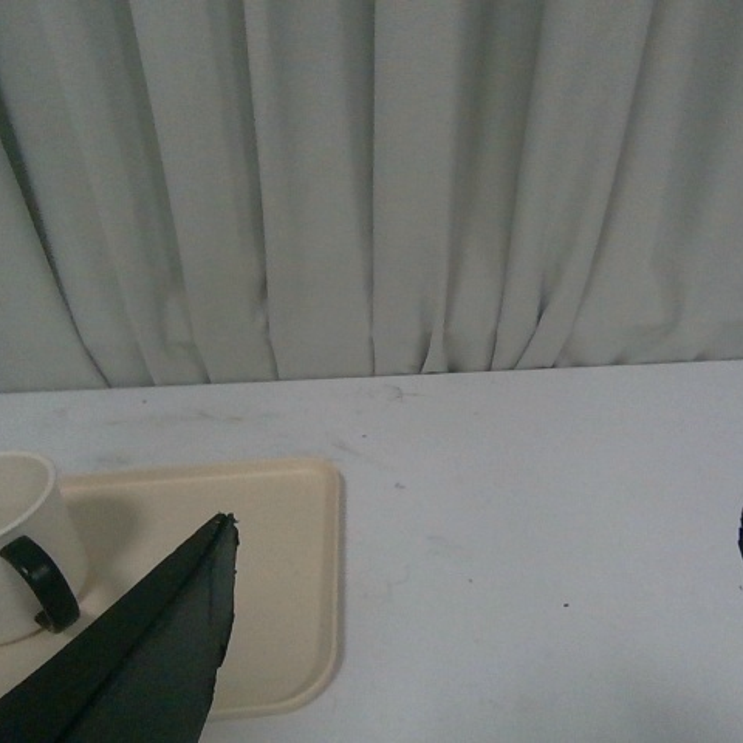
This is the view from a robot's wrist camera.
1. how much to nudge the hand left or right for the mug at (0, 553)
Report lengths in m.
left by 0.239 m
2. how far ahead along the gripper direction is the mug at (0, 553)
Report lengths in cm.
roughly 17.0 cm
